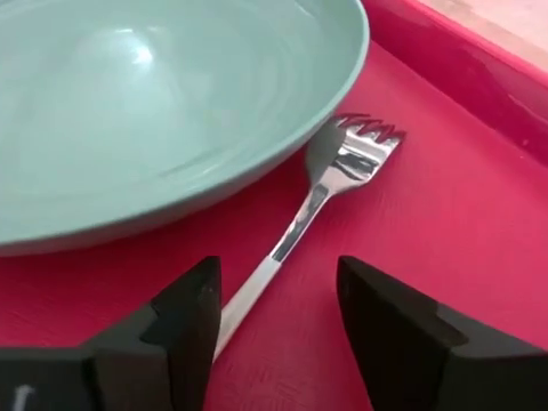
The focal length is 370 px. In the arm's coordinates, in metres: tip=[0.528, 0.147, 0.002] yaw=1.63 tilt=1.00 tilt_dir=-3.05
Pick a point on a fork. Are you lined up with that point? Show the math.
Fork: pixel (314, 206)
Where the gripper would land if lowered vertically: (277, 274)
Gap right in the image ≈ 0.012 m
Gap up in the image ≈ 0.021 m
Image right, in the arm's axes = (cos(yaw), sin(yaw)) = (cos(1.63), sin(1.63)) = (-0.059, 0.998)
Image up, in the arm's axes = (-sin(yaw), cos(yaw)) = (-0.998, -0.059)
Move = gap right × image right + gap up × image up = 0.012 × (-0.059, 0.998) + 0.021 × (-0.998, -0.059) = (-0.022, 0.011) m
Goal = tip + move = (0.528, 0.147) + (-0.022, 0.011) = (0.506, 0.158) m
Length of the move = √((-0.022)² + 0.011²) = 0.025 m
Lined up (within 0.02 m)? 0.025 ≥ 0.02, so no
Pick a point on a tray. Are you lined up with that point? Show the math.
Tray: pixel (468, 217)
Where the gripper would land if lowered vertically: (277, 274)
Gap right in the image ≈ 0.064 m
Gap up in the image ≈ 0.020 m
Image right, in the arm's axes = (cos(yaw), sin(yaw)) = (cos(1.63), sin(1.63)) = (-0.059, 0.998)
Image up, in the arm's axes = (-sin(yaw), cos(yaw)) = (-0.998, -0.059)
Move = gap right × image right + gap up × image up = 0.064 × (-0.059, 0.998) + 0.020 × (-0.998, -0.059) = (-0.024, 0.063) m
Goal = tip + move = (0.528, 0.147) + (-0.024, 0.063) = (0.504, 0.210) m
Length of the move = √((-0.024)² + 0.063²) = 0.067 m
Lined up (within 0.02 m)? 0.067 ≥ 0.02, so no
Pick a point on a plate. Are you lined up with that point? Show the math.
Plate: pixel (91, 103)
Where the gripper would land if lowered vertically: (277, 274)
Gap right in the image ≈ -0.078 m
Gap up in the image ≈ 0.085 m
Image right, in the arm's axes = (cos(yaw), sin(yaw)) = (cos(1.63), sin(1.63)) = (-0.059, 0.998)
Image up, in the arm's axes = (-sin(yaw), cos(yaw)) = (-0.998, -0.059)
Move = gap right × image right + gap up × image up = -0.078 × (-0.059, 0.998) + 0.085 × (-0.998, -0.059) = (-0.080, -0.083) m
Goal = tip + move = (0.528, 0.147) + (-0.080, -0.083) = (0.448, 0.064) m
Length of the move = √((-0.080)² + (-0.083)²) = 0.115 m
Lined up (within 0.02 m)? 0.115 ≥ 0.02, so no
